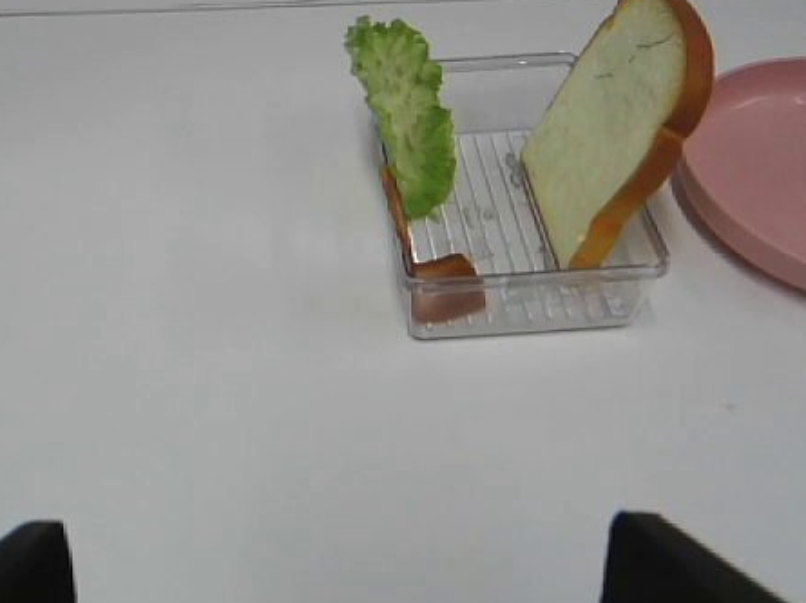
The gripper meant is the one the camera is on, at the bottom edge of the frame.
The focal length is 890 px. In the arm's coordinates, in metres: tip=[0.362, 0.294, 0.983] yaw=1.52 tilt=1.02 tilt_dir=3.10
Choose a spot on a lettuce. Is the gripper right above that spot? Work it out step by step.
Lettuce: pixel (406, 114)
Going straight down, the gripper lands: below the picture
Offset right in the picture ≈ 0.041 m
Offset up in the picture ≈ 0.366 m
Picture right, in the arm's axes = (cos(yaw), sin(yaw)) = (cos(1.52), sin(1.52)) = (0.051, 0.999)
Picture up, in the arm's axes = (-sin(yaw), cos(yaw)) = (-0.999, 0.051)
Move = offset right * picture right + offset up * picture up = 0.041 * (0.051, 0.999) + 0.366 * (-0.999, 0.051) = (-0.364, 0.060) m
Goal = tip + move = (0.362, 0.294) + (-0.364, 0.060) = (-0.002, 0.354) m
Length of the move = sqrt((-0.364)^2 + 0.060^2) = 0.369 m
Lined up (within 0.02 m)? 0.369 >= 0.02, so no
